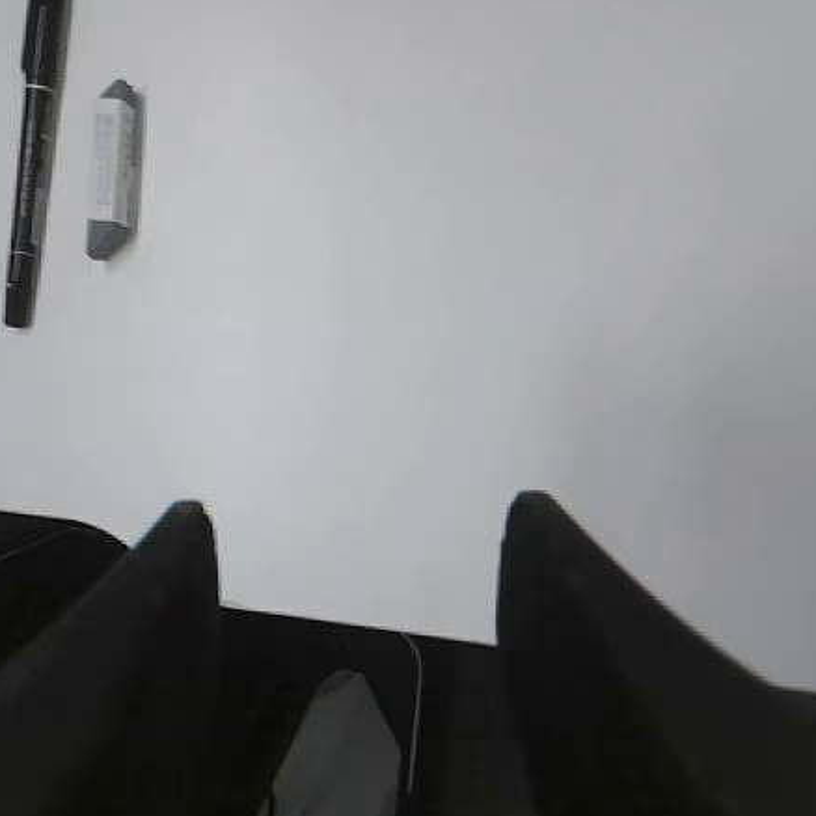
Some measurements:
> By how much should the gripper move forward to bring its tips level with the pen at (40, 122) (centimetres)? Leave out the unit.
25.3
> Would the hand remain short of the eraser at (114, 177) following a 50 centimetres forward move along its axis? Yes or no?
no
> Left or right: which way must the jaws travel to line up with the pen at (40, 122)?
left
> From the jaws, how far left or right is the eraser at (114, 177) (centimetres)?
8.4 left
